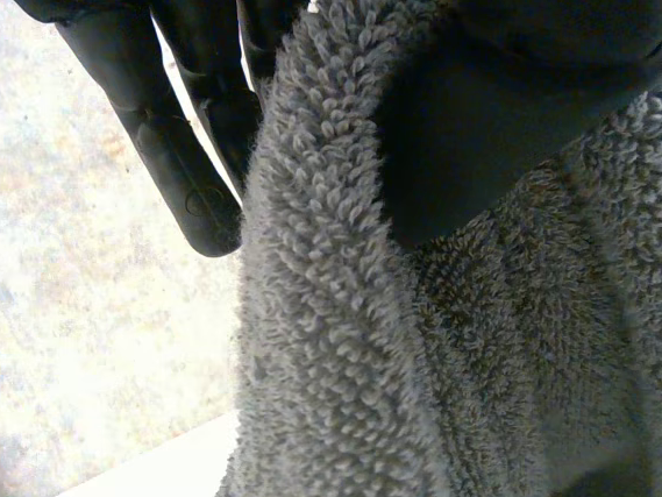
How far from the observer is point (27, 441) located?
62.3cm

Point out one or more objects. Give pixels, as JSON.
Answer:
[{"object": "towel", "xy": [350, 350]}]

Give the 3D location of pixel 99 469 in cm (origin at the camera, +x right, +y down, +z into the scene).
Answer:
(-32.5, 31.0, 64.1)

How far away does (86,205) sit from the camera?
2.054ft

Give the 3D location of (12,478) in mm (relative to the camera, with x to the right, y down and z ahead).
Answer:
(-430, 312, 621)

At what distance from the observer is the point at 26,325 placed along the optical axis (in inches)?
24.31

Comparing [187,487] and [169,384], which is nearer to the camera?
[187,487]

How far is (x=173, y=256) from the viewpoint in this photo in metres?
0.651

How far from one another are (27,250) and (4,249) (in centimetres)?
2.8

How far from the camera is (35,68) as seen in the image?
1.990ft

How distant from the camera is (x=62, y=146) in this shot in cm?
61.7

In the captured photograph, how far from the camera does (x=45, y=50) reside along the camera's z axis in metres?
0.608

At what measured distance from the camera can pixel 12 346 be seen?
61.5 cm

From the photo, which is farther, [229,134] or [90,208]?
[90,208]

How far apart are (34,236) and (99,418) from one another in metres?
0.265

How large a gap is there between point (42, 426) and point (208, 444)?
0.778 feet

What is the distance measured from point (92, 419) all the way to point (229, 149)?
64.9 cm

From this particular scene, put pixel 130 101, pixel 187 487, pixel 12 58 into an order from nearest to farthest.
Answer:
pixel 130 101, pixel 187 487, pixel 12 58
